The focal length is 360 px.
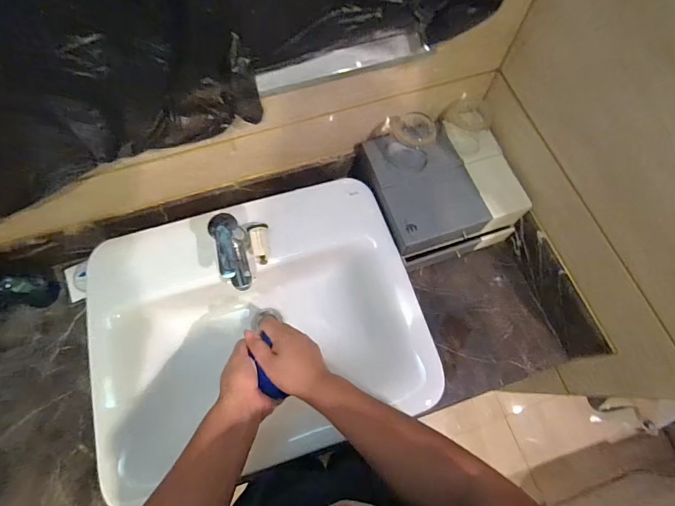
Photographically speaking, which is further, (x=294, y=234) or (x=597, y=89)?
(x=294, y=234)

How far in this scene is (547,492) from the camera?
1.117m

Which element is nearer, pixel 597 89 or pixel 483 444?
pixel 597 89

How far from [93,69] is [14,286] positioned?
48.0cm

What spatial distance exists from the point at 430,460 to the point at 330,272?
0.394 metres

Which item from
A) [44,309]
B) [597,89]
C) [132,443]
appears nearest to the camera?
[597,89]

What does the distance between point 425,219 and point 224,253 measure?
343 millimetres

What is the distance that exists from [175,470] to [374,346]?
0.355 metres

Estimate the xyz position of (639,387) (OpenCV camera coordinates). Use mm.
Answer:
(479, 214, 566)

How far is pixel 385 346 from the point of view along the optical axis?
62.0 cm

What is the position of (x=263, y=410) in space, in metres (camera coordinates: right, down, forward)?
(-0.091, 0.193, 0.439)

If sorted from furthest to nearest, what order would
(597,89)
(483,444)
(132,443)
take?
(483,444)
(132,443)
(597,89)

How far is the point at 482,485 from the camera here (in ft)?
1.023

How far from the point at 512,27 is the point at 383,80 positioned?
8.63 inches

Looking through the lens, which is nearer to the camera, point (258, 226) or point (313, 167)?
point (258, 226)

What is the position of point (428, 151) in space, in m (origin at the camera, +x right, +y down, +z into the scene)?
(0.172, -0.192, 0.675)

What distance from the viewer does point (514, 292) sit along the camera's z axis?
712 mm

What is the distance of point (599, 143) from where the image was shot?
49.7 cm

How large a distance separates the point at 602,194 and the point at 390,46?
0.368m

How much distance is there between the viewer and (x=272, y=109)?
1.833 ft

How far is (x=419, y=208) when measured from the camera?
641 mm

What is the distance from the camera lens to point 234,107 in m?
0.477

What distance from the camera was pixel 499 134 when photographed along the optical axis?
683 mm
